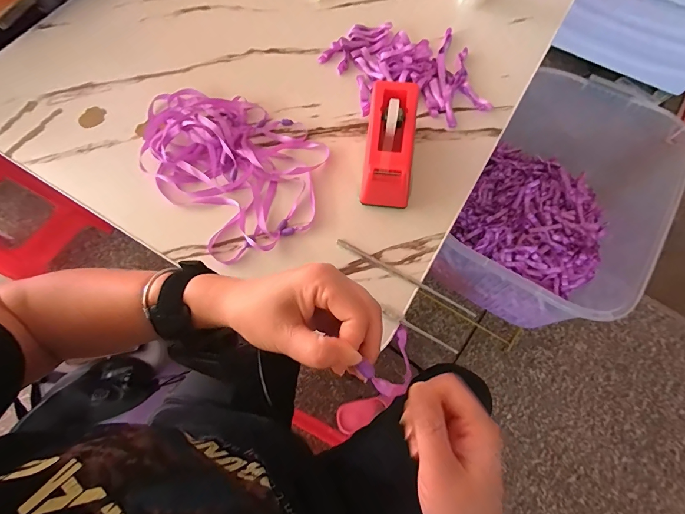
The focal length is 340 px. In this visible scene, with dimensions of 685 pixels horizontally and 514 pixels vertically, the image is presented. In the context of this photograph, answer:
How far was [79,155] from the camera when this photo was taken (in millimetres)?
501

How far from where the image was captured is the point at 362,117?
506 mm

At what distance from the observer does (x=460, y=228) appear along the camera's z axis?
75.5cm

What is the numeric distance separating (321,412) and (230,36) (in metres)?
0.95

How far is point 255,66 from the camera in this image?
56.4cm

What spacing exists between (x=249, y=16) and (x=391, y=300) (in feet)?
1.87

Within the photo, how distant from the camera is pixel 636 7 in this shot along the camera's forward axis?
123.6cm

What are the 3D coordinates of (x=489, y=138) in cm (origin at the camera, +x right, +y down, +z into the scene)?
(20.9, -16.8, 48.4)

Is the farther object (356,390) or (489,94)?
(356,390)

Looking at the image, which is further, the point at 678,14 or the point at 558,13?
the point at 678,14

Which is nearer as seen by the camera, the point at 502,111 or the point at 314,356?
the point at 314,356

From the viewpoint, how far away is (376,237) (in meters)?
0.43

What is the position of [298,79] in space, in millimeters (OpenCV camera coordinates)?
(-70, -282, 541)

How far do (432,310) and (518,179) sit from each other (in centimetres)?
50.6

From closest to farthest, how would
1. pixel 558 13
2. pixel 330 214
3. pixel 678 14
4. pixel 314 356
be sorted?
pixel 314 356 → pixel 330 214 → pixel 558 13 → pixel 678 14

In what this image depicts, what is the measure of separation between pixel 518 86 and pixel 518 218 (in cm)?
30.5

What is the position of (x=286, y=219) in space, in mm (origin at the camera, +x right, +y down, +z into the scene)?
(-72, -48, 440)

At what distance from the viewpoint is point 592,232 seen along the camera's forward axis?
2.349 feet

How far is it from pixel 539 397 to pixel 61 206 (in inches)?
60.98

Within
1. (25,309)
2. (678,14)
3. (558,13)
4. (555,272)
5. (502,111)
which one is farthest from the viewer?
(678,14)

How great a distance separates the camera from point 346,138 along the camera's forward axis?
0.49 m

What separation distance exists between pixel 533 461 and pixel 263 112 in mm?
1116

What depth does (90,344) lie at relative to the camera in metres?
0.28
